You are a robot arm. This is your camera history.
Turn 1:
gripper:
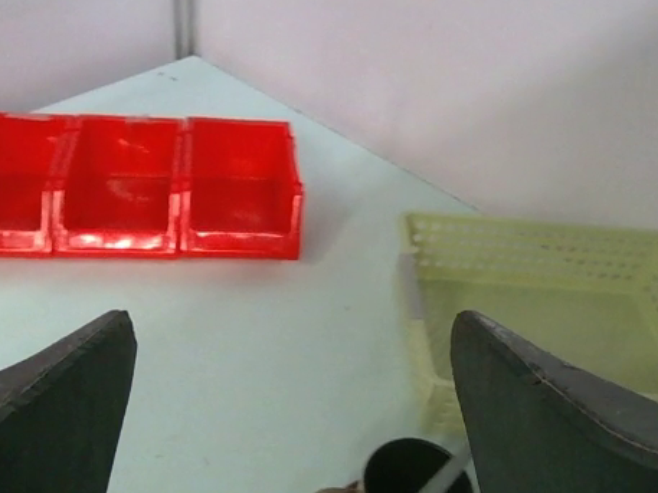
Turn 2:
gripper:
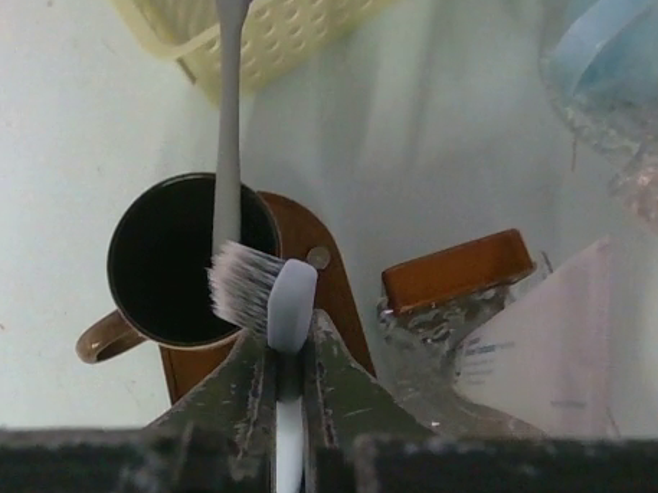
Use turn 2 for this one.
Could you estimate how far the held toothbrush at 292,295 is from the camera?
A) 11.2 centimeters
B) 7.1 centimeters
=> A) 11.2 centimeters
